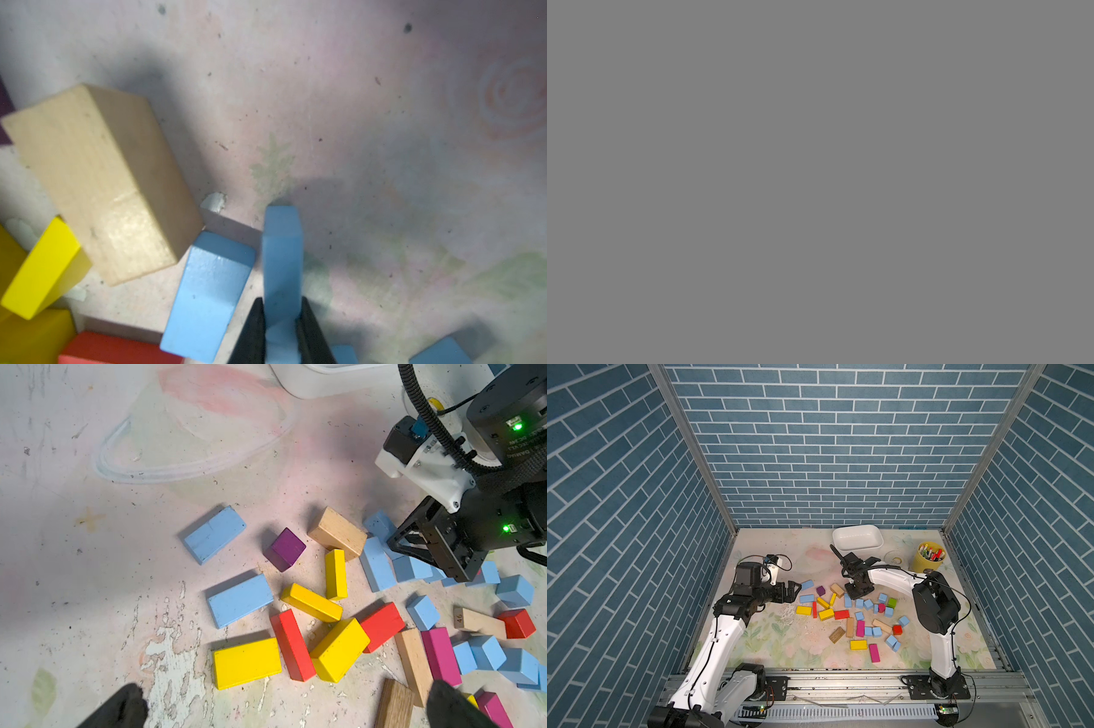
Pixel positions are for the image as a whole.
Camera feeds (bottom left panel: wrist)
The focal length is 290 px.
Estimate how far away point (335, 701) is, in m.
0.294
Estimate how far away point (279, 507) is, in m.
0.346
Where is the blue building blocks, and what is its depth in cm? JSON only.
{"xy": [240, 600], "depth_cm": 28.2}
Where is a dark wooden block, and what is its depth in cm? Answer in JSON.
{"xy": [393, 718], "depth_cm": 29.6}
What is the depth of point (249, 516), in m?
0.329
